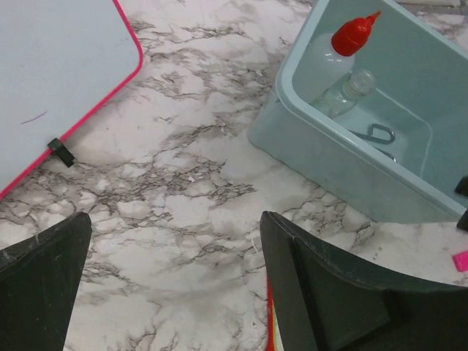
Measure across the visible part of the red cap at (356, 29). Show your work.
True size ≈ 2.8 cm
Edges: (349, 22), (366, 39)
Size in pixels = √((366 − 349)² + (39 − 22)²) = 24 px
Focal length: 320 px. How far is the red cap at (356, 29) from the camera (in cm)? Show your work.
Depth = focal length × true size ÷ size in pixels = 320 × 2.8 ÷ 24 = 37.3 cm
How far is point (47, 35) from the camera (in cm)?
31.2
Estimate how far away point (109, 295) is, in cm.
35.7
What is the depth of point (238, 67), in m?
0.48
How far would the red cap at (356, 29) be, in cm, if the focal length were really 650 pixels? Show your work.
Depth = focal length × true size ÷ size in pixels = 650 × 2.8 ÷ 24 = 75.8 cm
